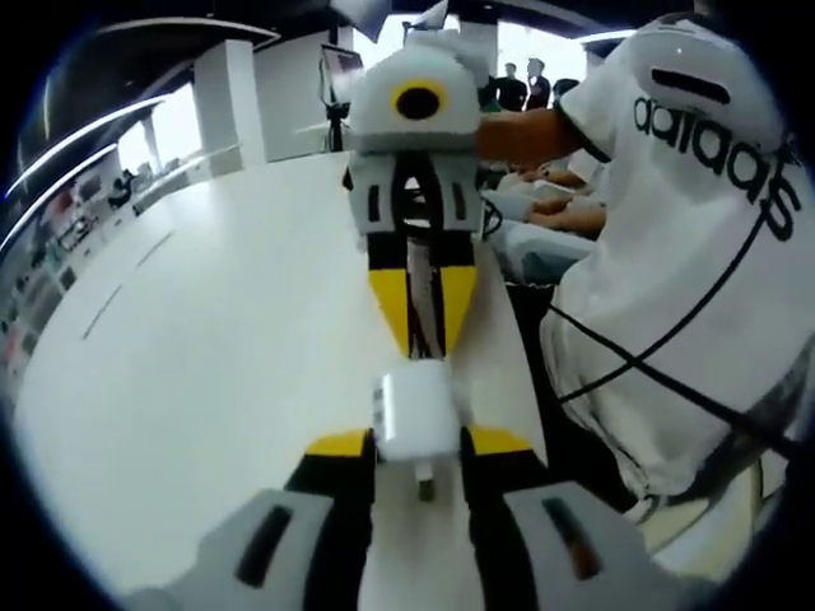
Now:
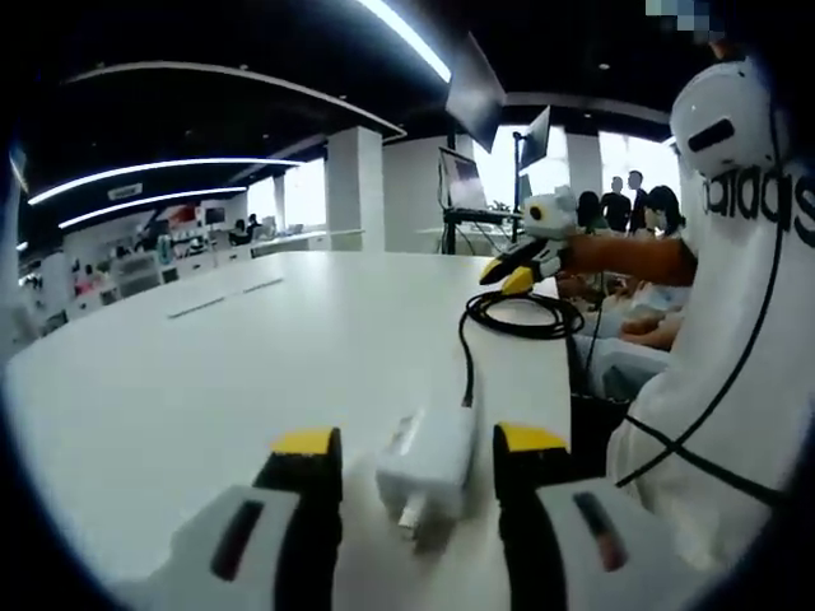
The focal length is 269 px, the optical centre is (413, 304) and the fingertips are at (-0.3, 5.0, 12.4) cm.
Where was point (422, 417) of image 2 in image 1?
[391, 387]
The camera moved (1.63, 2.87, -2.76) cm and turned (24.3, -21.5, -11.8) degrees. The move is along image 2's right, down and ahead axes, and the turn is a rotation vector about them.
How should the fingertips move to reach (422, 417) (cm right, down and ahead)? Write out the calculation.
Match in image 1: (391, 387)
Lens distortion: small
With the camera's turn undone = (391, 387) rotated by (-24.3, 21.5, 11.8) degrees = (467, 551)
Disparity in y = 551 - 417 = 134 px
Pixels from centre = 551 - 304 = 247 px
Depth = (focal length × move down - pixels from centre × move ahead) / disparity = (269 × 2.87 - 247 × (-2.76)) / 134 = (772.03 - (-681.72)) / 134 = 1453.75 / 134 = 10.8 cm
Right of the camera ≈ 0.4 cm
Down from the camera ≈ 4.8 cm
From the fingertips = (right, down, depth) - fingertips = (0.4, 4.8, 10.8) - (-0.3, 5.0, 12.4) = (0.7, -0.2, -1.6) cm
Between the fingers? yes
